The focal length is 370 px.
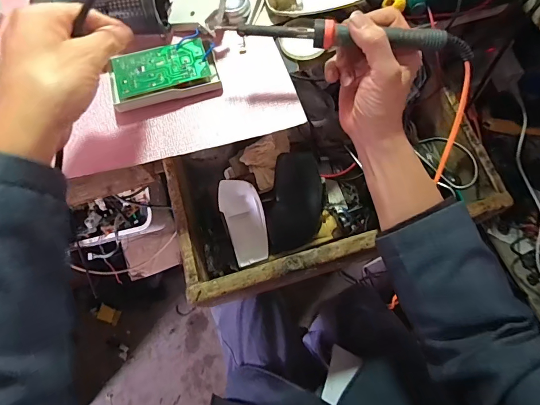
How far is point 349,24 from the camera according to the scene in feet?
1.08

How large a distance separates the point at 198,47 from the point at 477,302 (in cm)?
38.4

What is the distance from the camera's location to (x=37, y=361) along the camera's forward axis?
0.25 metres

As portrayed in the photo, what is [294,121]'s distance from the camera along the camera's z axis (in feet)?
1.27

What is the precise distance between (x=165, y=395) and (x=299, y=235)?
776 mm

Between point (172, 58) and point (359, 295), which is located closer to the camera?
point (172, 58)

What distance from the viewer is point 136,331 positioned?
109.9 centimetres

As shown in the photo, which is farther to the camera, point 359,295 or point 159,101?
point 359,295

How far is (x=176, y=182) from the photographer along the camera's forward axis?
1.548 ft

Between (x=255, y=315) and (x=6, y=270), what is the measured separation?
1.469 ft

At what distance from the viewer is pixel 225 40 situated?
42.7 cm

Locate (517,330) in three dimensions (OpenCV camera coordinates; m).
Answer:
(0.230, 0.118, 0.347)

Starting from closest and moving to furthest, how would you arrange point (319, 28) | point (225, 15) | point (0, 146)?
point (0, 146)
point (319, 28)
point (225, 15)

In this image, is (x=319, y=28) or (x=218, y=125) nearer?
(x=319, y=28)

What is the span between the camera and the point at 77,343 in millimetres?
1033

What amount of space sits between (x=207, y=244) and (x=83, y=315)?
0.73 meters

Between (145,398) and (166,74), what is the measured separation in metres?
0.95

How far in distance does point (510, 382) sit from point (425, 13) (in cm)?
38.2

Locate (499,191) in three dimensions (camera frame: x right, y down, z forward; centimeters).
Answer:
(27.6, -1.3, 44.5)

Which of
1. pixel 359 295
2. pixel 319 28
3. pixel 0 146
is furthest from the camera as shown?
pixel 359 295

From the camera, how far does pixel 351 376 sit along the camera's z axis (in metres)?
0.54

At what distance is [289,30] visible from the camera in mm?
346

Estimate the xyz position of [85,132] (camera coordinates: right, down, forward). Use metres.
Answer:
(-0.192, -0.074, 0.391)
